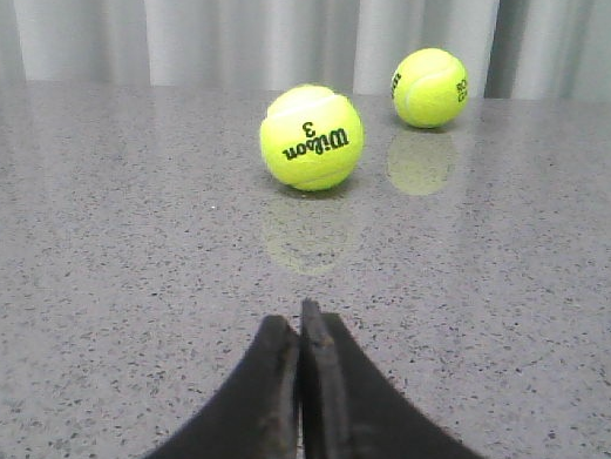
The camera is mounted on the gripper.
| pixel [260, 249] z distance from camera | 308 mm |
| additional distance pixel [405, 184] beyond pixel [284, 451] | 323 mm |
| camera range to pixel [150, 85] | 640 mm |
| estimated depth of pixel [54, 173] | 397 mm |
| deeper of pixel [204, 402] and pixel [188, 450] | pixel [204, 402] |
| distance from pixel [260, 249] to pixel [150, 85] | 402 mm |
